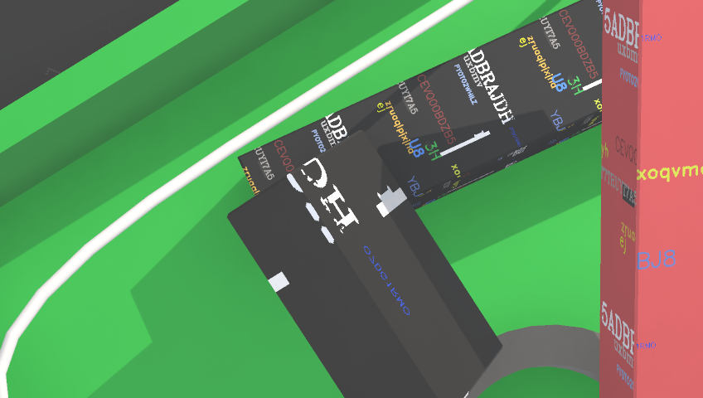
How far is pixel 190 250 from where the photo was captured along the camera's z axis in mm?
624

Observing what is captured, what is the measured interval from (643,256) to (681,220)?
0.016 metres

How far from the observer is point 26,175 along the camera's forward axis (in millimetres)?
604

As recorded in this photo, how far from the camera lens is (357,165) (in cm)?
55.2

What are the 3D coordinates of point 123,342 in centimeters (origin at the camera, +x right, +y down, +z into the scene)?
(-8.6, 5.4, 61.9)

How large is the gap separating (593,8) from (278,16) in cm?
11.5

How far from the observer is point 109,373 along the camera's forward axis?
2.028ft

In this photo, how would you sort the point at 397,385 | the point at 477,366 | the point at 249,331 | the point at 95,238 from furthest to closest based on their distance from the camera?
1. the point at 249,331
2. the point at 477,366
3. the point at 397,385
4. the point at 95,238

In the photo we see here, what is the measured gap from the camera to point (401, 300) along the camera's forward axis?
20.66 inches

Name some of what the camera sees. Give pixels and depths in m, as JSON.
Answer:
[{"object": "box", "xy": [366, 279], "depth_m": 0.512}]

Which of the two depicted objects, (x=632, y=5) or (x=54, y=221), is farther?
(x=54, y=221)

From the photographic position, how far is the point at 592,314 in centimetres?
62.0

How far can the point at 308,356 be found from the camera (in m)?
0.619

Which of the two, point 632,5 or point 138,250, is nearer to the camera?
point 632,5

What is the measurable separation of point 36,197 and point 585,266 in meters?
0.210

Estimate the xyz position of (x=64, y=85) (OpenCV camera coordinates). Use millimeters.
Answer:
(-97, -38, 559)

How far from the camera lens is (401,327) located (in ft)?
1.688

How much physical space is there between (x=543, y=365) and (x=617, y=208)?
88mm
